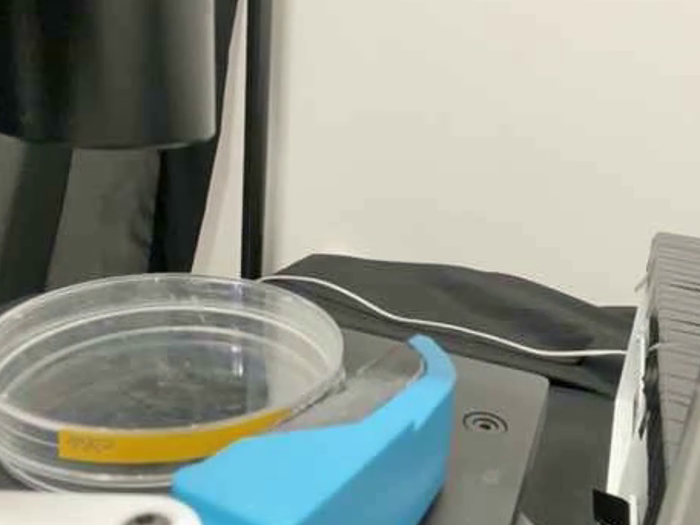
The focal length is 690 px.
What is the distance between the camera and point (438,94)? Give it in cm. 65.4
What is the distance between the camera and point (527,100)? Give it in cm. 62.1
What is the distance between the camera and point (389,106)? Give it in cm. 67.9
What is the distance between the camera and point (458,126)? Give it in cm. 65.7
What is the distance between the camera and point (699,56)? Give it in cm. 55.0
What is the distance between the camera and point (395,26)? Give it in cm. 64.6
